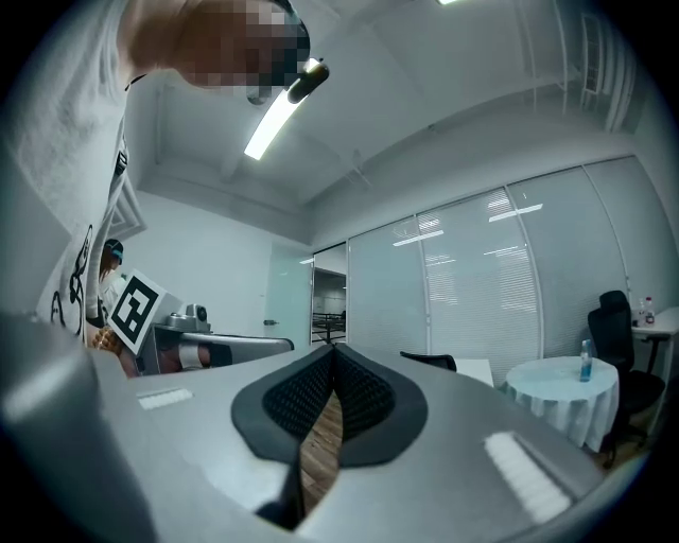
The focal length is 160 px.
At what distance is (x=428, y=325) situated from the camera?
6.038 ft

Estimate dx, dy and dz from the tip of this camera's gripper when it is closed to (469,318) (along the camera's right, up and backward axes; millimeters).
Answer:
(1500, -523, -1402)

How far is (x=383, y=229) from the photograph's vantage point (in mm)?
2561

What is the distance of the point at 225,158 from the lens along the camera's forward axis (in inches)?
85.39

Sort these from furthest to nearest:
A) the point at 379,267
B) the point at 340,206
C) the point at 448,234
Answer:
the point at 340,206, the point at 379,267, the point at 448,234

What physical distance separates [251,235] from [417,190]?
294.6 centimetres

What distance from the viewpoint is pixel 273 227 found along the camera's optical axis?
3.047 m

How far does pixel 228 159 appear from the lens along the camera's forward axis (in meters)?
2.201

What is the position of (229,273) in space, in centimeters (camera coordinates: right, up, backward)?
(-181.4, -7.4, -236.5)

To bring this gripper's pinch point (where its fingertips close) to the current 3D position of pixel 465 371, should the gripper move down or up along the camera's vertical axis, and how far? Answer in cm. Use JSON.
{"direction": "down", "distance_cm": 89.9}

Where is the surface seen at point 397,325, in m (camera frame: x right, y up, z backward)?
(0.817, -0.797, -2.128)

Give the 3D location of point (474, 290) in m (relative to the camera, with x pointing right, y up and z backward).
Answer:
(1.554, -0.246, -1.520)

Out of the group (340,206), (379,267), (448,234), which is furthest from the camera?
(340,206)

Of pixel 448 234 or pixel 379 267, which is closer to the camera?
pixel 448 234

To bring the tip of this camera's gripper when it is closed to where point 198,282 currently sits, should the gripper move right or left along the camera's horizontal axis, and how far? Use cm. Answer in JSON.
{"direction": "left", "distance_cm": 214.9}

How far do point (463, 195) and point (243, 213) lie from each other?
354.9 centimetres

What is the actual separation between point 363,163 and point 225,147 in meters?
2.556

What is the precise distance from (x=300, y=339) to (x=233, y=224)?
8.354 ft

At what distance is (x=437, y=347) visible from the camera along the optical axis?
5.571 ft

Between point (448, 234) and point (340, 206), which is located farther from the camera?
point (340, 206)

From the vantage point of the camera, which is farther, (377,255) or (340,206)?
(340,206)

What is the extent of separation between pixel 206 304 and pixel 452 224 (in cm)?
372.2

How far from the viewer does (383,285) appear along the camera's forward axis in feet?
7.843

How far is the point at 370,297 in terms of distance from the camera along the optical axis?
2.504 meters

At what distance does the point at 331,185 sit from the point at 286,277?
2.150m

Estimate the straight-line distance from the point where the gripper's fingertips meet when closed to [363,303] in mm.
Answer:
2558

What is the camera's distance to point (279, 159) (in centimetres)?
251.6
